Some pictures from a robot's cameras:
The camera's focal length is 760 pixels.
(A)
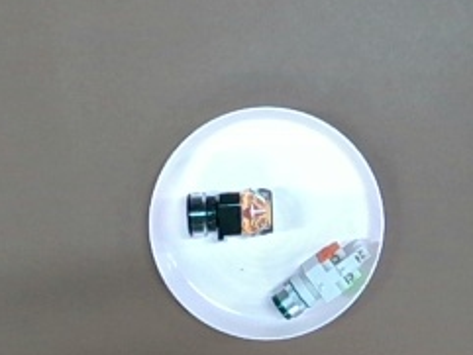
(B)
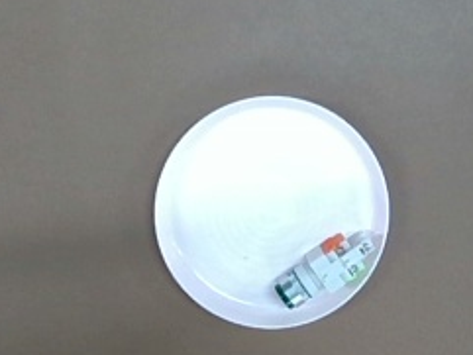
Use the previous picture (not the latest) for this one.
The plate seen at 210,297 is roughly 187 mm across.
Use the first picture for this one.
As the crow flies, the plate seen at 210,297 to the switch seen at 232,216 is 71 mm.
